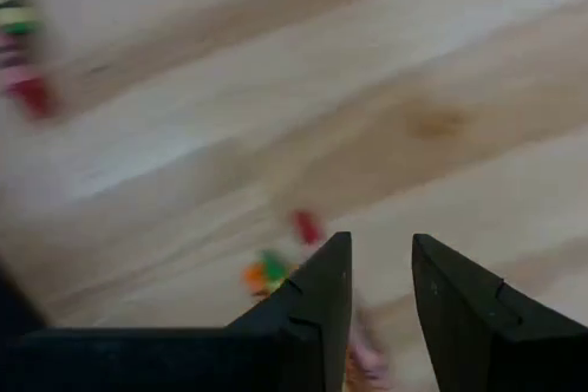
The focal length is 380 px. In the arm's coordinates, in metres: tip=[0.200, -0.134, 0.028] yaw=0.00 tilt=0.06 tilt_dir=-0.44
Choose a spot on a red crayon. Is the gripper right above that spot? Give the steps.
Red crayon: pixel (19, 77)
Going straight down, the gripper lands at: (371, 197)
Offset right in the image ≈ -0.119 m
Offset up in the image ≈ 0.045 m
Image right, in the arm's axes = (cos(yaw), sin(yaw)) = (cos(0.00), sin(0.00)) = (1.000, 0.000)
Image up, in the arm's axes = (-sin(yaw), cos(yaw)) = (0.000, 1.000)
Move = offset right * image right + offset up * image up = -0.119 * (1.000, 0.000) + 0.045 * (0.000, 1.000) = (-0.119, 0.045) m
Target = tip + move = (0.200, -0.134) + (-0.119, 0.045) = (0.081, -0.089) m
Distance to move = sqrt((-0.119)^2 + 0.045^2) = 0.127 m
Lined up (within 0.02 m)? 0.127 >= 0.02, so no
